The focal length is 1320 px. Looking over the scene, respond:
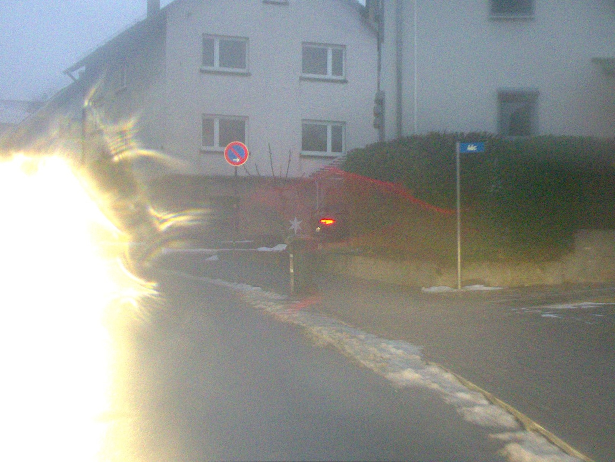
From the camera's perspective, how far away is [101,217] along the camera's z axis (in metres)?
49.3

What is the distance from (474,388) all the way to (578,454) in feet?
9.57

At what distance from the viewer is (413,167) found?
21.8 meters

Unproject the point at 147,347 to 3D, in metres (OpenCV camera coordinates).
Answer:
(-1.71, 1.23, 14.03)

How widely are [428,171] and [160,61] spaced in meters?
30.5

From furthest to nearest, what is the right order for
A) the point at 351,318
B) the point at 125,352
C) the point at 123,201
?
the point at 123,201 → the point at 351,318 → the point at 125,352

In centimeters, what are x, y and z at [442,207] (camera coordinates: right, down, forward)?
(217, -37, 2120)

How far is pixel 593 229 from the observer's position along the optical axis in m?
20.8

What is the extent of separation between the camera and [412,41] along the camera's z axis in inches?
1034

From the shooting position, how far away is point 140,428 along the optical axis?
30.5ft

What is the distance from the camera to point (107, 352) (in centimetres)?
1384

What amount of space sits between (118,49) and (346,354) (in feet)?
138

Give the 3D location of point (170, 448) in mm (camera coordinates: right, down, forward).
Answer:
(-883, 1385, 8460)

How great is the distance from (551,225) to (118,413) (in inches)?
484

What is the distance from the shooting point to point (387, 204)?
2355cm

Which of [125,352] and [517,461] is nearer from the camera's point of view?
[517,461]

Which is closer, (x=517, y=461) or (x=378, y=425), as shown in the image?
(x=517, y=461)

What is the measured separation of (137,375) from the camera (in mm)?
11820

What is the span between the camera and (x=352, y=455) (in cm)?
825

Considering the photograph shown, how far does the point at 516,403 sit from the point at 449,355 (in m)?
3.17

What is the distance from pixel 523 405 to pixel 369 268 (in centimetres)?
1530

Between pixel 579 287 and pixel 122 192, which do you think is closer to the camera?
pixel 579 287

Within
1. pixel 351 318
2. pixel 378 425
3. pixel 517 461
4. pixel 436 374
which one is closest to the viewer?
pixel 517 461
